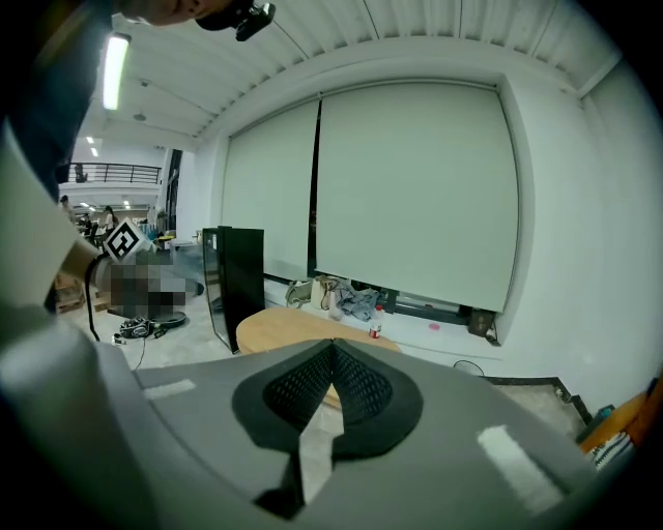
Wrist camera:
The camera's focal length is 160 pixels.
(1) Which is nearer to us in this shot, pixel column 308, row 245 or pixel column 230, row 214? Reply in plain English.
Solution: Between pixel column 308, row 245 and pixel column 230, row 214, the lens is nearest to pixel column 308, row 245.
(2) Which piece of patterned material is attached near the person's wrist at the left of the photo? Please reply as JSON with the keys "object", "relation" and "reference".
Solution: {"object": "black-and-white square marker", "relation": "next to", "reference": "the person's wrist"}
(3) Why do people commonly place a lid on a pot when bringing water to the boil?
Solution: A lid retains heat, so the water boils sooner and less energy is used.
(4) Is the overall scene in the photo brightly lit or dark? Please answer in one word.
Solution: Bright
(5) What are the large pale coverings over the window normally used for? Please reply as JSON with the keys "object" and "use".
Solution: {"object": "window blinds", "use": "blocking light and providing privacy"}
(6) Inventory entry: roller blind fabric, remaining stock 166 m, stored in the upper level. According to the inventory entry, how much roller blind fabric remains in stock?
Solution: The remaining stock of roller blind fabric is 166 m.
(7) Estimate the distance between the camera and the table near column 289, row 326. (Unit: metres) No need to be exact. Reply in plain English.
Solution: The range from the camera to the table near column 289, row 326 is 0.9 m.
